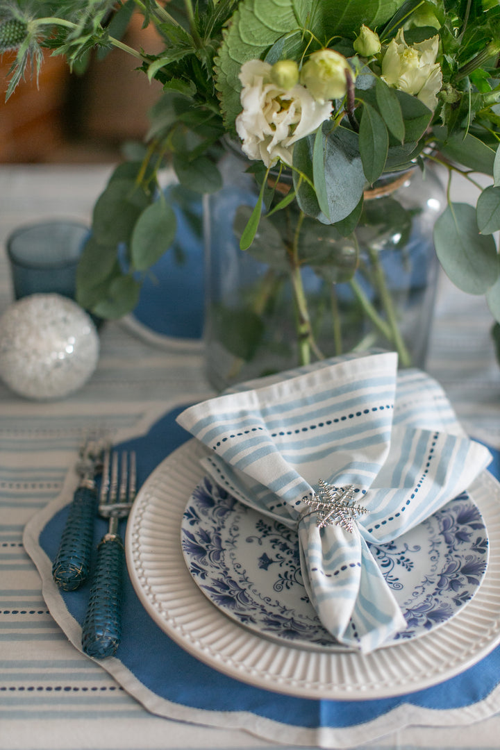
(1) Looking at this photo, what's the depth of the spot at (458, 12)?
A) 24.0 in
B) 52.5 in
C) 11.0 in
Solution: A) 24.0 in
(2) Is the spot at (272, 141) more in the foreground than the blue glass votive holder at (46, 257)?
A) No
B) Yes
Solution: B) Yes
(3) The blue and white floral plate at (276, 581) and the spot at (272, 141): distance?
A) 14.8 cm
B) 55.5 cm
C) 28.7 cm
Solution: C) 28.7 cm
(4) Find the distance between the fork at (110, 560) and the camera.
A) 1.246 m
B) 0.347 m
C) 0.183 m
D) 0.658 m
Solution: D) 0.658 m
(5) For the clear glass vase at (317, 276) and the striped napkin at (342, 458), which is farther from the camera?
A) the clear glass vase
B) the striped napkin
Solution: A) the clear glass vase
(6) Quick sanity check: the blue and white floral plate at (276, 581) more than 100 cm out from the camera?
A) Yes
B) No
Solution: B) No
